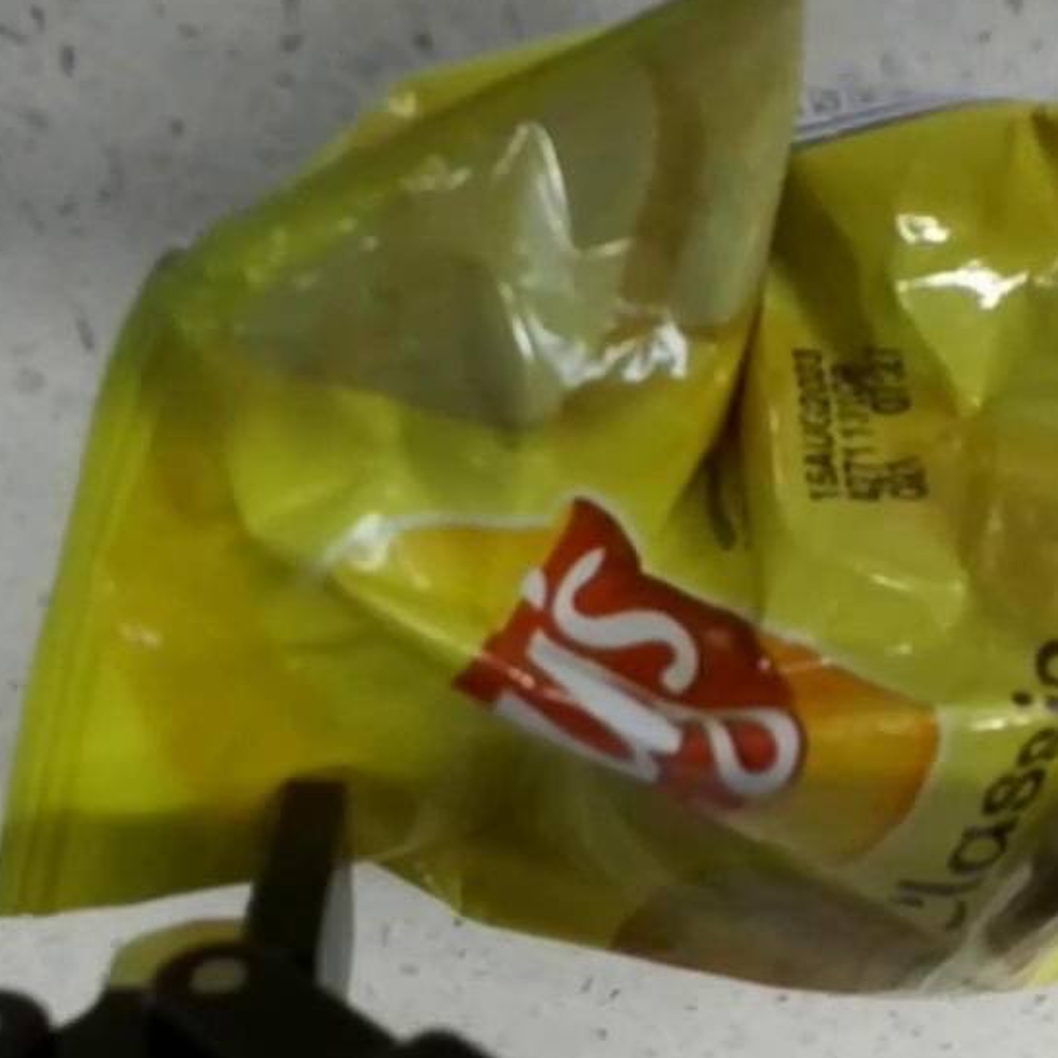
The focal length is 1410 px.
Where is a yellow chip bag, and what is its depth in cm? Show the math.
Pixel: (730, 484)
Edges: (789, 985), (871, 107)
Size in the image = √((871 - 789)² + (985 - 107)²) = 882 px
Actual size ≈ 9.2 cm
Depth = focal length · actual size / size in the image = 1410 · 9.2 / 882 = 14.7 cm
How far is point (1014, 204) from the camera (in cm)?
13.4
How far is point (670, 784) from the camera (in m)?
0.133
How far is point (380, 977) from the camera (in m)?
0.233
